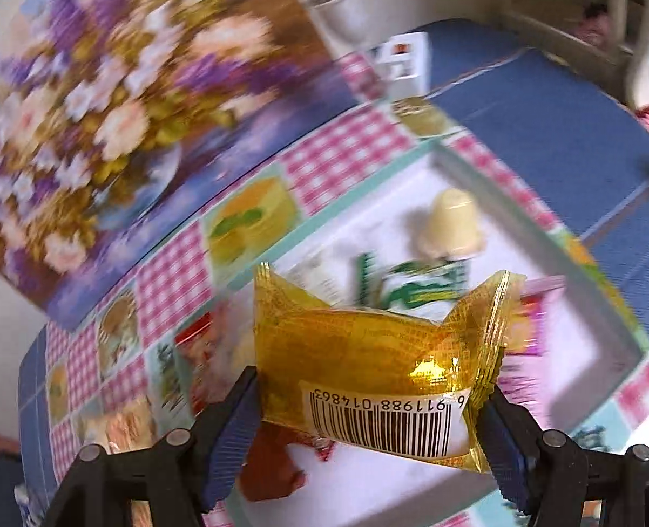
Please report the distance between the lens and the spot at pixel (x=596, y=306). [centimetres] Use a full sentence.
The spot at pixel (x=596, y=306) lies at roughly 15.4 centimeters from the camera.
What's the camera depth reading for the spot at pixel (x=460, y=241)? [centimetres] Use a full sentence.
The camera sees the spot at pixel (x=460, y=241) at a depth of 20.2 centimeters.
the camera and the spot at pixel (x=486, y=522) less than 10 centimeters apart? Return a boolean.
False
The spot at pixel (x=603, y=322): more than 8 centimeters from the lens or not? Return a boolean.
True
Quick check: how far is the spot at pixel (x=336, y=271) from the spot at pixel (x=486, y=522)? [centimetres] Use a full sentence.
The spot at pixel (x=486, y=522) lies at a distance from the spot at pixel (x=336, y=271) of about 21.7 centimeters.
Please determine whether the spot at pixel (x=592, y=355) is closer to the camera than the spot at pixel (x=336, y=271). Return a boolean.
True
